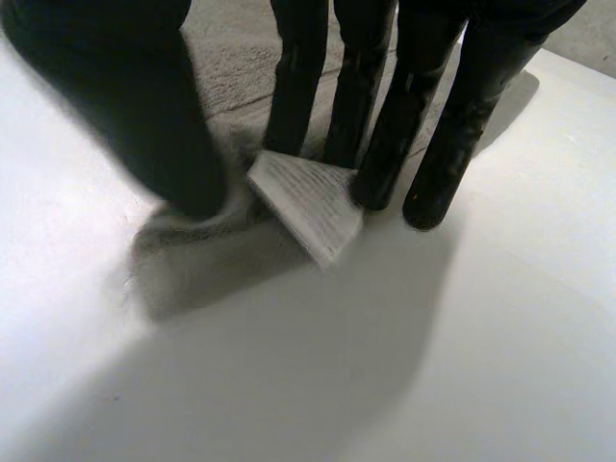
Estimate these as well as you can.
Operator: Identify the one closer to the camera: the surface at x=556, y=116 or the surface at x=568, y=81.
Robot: The surface at x=556, y=116.
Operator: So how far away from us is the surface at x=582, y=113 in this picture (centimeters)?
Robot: 41.5 centimeters.
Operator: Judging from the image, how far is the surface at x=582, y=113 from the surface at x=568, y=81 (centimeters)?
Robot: 7.5 centimeters.
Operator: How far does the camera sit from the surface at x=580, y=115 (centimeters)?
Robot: 41.1 centimeters.
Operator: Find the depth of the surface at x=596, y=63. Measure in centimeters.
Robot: 53.2 centimeters.
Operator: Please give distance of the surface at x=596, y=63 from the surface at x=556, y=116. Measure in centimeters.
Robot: 22.7 centimeters.
